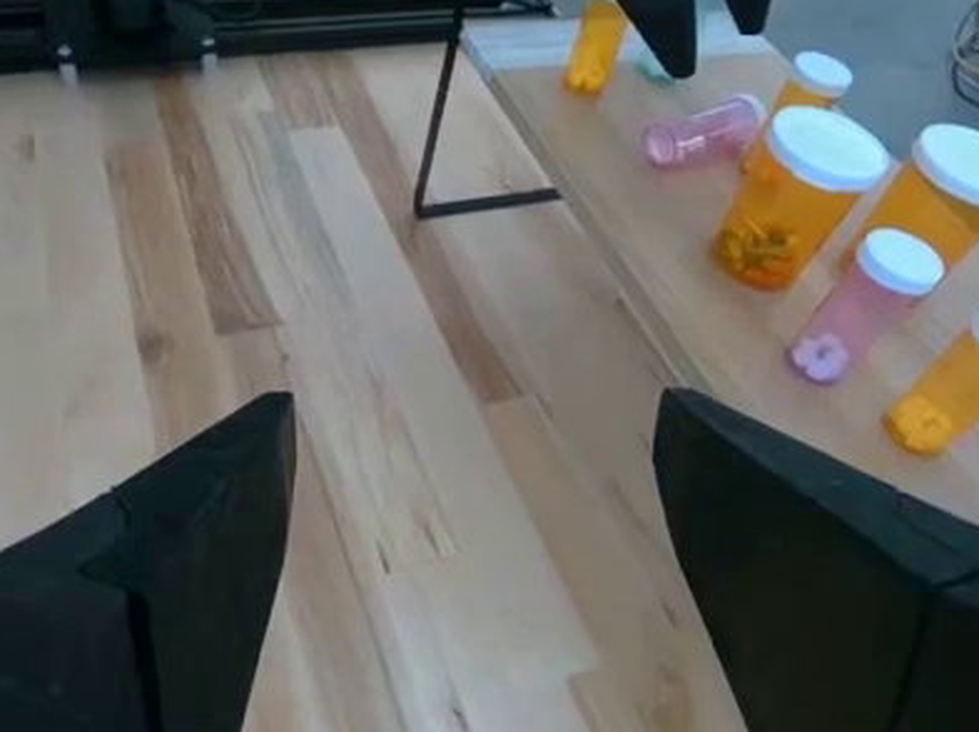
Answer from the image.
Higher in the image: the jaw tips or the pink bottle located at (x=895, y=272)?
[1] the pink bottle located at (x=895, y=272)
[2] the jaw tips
1
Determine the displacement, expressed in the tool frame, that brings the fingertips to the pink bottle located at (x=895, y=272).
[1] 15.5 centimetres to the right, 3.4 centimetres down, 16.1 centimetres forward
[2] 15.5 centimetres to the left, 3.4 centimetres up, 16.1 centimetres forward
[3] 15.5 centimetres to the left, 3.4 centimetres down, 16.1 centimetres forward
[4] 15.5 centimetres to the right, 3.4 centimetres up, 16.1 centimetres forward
1
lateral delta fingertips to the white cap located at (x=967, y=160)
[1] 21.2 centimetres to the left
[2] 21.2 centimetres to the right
2
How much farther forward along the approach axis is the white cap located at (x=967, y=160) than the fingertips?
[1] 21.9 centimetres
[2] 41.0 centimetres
1
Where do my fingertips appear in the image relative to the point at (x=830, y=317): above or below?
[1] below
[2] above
1
